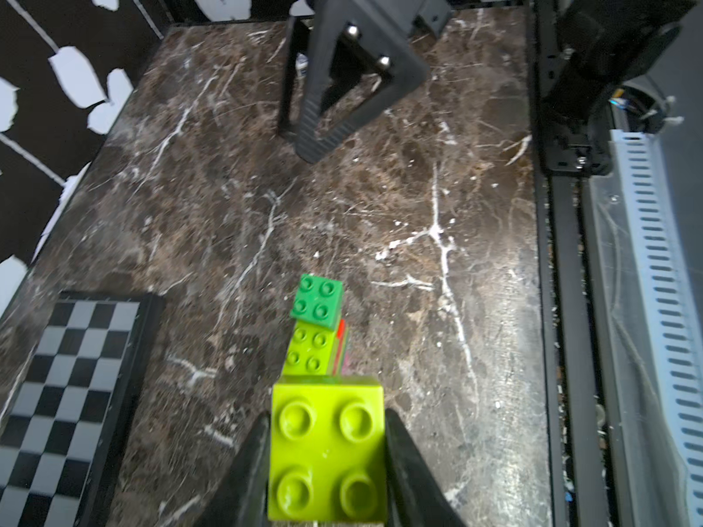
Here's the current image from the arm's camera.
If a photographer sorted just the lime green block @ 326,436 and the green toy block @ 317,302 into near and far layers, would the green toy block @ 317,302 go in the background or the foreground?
The background.
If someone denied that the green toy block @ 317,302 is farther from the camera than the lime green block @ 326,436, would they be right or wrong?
Wrong.
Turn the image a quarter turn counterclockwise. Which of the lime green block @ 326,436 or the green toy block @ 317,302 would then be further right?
The lime green block.
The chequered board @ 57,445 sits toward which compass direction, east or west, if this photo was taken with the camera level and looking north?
West.
